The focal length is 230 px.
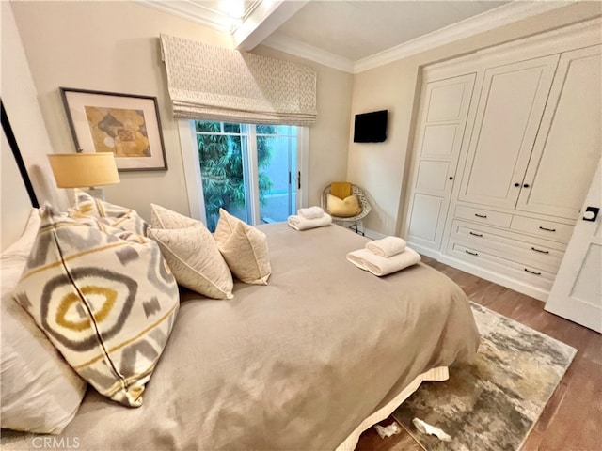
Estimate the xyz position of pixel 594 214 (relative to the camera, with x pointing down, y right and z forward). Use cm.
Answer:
(-8, 222, 173)

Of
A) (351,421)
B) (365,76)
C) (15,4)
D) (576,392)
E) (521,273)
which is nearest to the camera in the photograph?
(351,421)

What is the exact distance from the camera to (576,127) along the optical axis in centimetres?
190

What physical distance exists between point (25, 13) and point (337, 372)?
10.3 ft

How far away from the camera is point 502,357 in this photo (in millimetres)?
1593

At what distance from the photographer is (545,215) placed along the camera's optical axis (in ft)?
6.95

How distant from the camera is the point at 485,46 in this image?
2.23 meters

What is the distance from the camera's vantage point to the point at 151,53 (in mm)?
2135

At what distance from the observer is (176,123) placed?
2371 millimetres

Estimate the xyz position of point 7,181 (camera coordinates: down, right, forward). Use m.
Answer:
(-0.22, -1.47, 1.14)

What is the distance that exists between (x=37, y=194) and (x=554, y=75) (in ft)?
13.6

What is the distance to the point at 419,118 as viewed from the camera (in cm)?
296

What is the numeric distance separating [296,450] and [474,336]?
119cm

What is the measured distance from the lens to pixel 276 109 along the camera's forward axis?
9.38 feet

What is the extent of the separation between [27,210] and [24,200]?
0.07m

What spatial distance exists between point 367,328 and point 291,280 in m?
0.48

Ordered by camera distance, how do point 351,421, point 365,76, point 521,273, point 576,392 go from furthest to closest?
point 365,76
point 521,273
point 576,392
point 351,421

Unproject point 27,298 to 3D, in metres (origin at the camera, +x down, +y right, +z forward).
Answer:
(0.18, -0.69, 0.58)

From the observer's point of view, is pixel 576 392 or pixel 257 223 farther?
pixel 257 223

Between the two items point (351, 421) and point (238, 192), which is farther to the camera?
point (238, 192)

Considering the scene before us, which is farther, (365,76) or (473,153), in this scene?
(365,76)

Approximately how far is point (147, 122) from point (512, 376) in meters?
3.54

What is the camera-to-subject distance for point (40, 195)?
1631 millimetres
